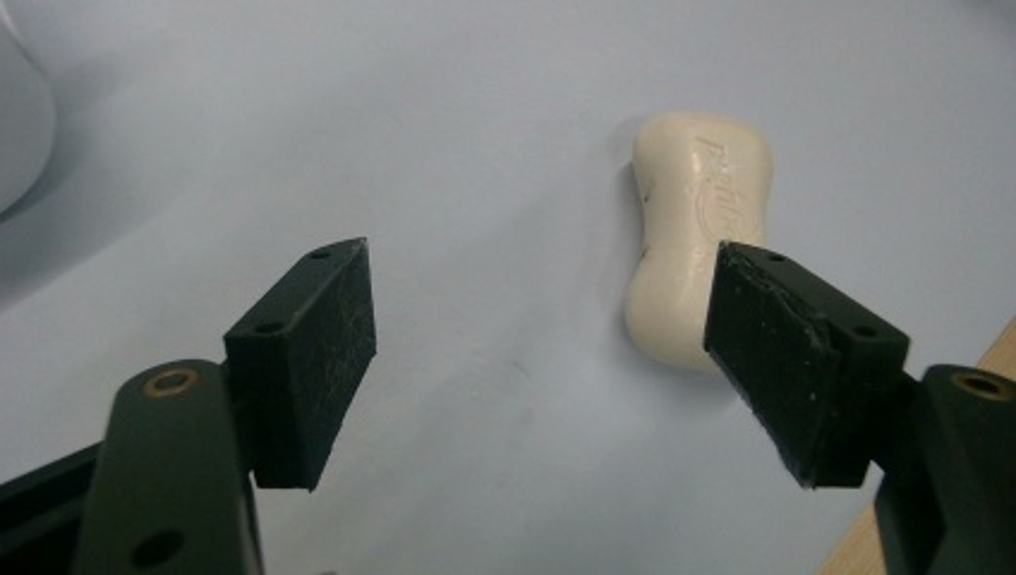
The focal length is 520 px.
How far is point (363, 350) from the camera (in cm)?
10.2
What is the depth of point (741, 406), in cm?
17.7
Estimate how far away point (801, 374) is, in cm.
7.9
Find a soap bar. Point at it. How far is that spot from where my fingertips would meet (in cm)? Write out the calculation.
Where the fingertips would meet: at (531, 265), depth: about 10.8 cm
Soap bar: at (703, 159), depth: about 17.1 cm
Ahead = object depth - fingertip depth = 17.1 - 10.8 = 6.3 cm
Right of the fingertips: about 5.9 cm
Down from the fingertips: about -3.8 cm
Total distance = sqrt(ahead^2 + right^2 + down^2) = sqrt(6.3^2 + 5.9^2 + (-3.8)^2) = 9.4 cm
